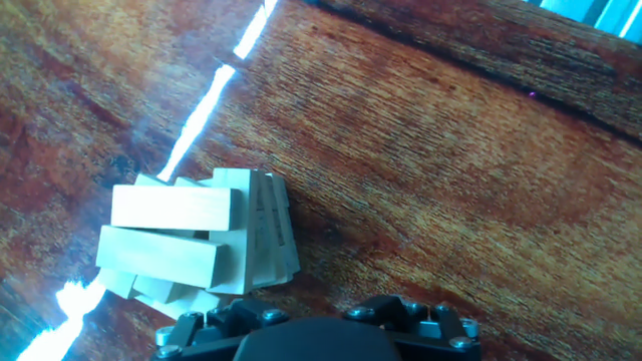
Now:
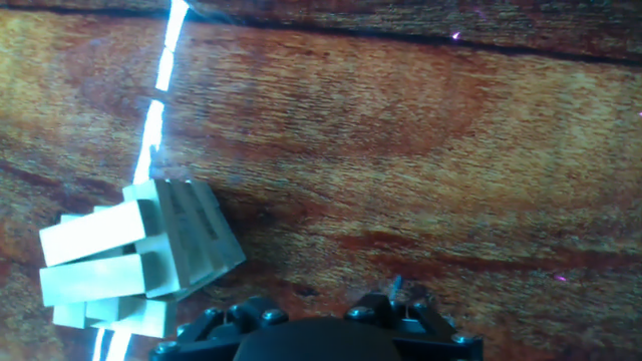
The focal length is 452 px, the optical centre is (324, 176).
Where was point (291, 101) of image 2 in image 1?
[398, 125]
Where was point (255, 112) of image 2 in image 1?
[356, 123]
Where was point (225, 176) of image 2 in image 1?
[303, 179]
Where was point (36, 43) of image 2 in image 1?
out of view
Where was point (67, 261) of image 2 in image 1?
[134, 227]
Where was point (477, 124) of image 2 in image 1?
[593, 216]
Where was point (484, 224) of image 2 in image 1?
[566, 321]
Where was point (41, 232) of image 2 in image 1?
[115, 187]
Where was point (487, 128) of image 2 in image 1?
[601, 224]
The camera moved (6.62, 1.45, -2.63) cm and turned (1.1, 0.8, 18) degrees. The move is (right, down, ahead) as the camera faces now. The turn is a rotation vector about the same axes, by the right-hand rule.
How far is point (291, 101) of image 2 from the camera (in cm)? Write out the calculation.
In image 1: (398, 125)
Lens distortion: small
Without the rotation = (398, 125) rotated by (-1.1, -0.8, -18) degrees = (374, 114)
Disparity in x = 374 - 291 = 83 px
Pixels from centre = 374 - 324 = 50 px
Depth = (focal length * move right - pixels from centre * move ahead) / disparity = (452 * 6.62 - 50 * (-2.63)) / 83 = (2992.24 - (-131.5)) / 83 = 3123.74 / 83 = 37.6 cm
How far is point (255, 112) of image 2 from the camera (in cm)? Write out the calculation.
In image 1: (356, 123)
Lens distortion: small
Without the rotation = (356, 123) rotated by (-1.1, -0.8, -18) degrees = (333, 125)
Disparity in x = 333 - 255 = 78 px
Pixels from centre = 333 - 324 = 9 px
Depth = (focal length * move right - pixels from centre * move ahead) / disparity = (452 * 6.62 - 9 * (-2.63)) / 78 = (2992.24 - (-23.67)) / 78 = 3015.91 / 78 = 38.7 cm
